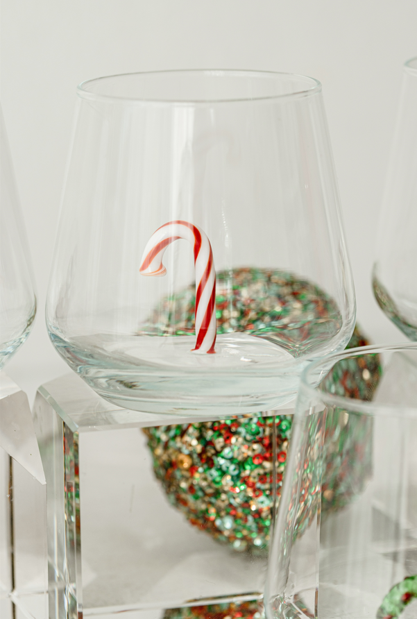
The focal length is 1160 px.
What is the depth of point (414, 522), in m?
0.253
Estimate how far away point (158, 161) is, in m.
0.327
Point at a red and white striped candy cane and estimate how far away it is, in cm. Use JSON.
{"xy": [201, 275], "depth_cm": 33.6}
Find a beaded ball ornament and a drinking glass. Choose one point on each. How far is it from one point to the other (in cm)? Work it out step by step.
Beaded ball ornament: pixel (254, 441), depth ≈ 38.4 cm
Drinking glass: pixel (232, 243), depth ≈ 33.3 cm
Gap in the image plane ≈ 6.3 cm
Depth gap = 38.4 - 33.3 = 5.1 cm
Straight-line distance = √(gap in the image plane² + depth gap²) = √(6.3² + 5.1²) = 8.1 cm
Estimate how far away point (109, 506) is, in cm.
37.3
